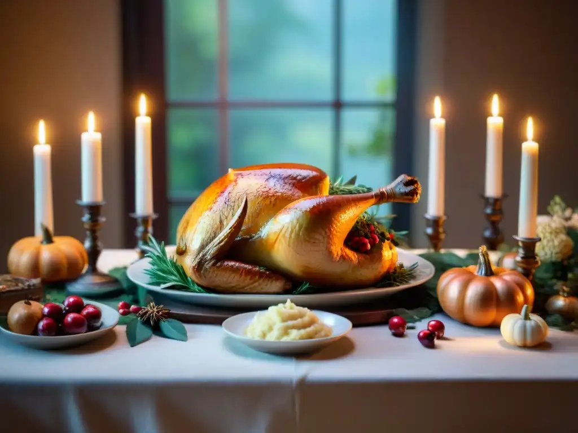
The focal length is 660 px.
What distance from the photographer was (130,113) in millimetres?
2605

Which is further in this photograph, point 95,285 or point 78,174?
point 78,174

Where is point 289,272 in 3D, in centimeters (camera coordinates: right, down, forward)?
(0, 9, 112)

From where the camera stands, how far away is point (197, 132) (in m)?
2.72

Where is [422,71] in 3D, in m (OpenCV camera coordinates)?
(0.53, -0.58, 2.65)

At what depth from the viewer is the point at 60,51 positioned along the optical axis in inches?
97.3

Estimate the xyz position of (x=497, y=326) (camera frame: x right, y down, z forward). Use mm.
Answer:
(348, 183, 1104)

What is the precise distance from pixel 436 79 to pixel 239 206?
1.64 m

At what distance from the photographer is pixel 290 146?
278 centimetres

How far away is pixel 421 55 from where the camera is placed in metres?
2.64

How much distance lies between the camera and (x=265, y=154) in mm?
2789

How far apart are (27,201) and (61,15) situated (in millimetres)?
709

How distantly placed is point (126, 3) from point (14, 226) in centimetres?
96

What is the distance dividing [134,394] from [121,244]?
1802 mm

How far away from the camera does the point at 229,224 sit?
3.58 ft

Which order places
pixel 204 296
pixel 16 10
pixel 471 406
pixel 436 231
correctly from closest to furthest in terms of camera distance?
pixel 471 406
pixel 204 296
pixel 436 231
pixel 16 10

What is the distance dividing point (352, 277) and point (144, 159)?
64 centimetres

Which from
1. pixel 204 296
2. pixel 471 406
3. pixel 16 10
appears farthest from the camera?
pixel 16 10

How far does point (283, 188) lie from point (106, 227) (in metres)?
1.57

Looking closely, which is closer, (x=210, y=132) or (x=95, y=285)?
(x=95, y=285)

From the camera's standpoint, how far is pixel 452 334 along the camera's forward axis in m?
1.08

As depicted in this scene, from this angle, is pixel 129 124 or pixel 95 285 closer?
pixel 95 285

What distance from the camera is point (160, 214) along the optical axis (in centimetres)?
276
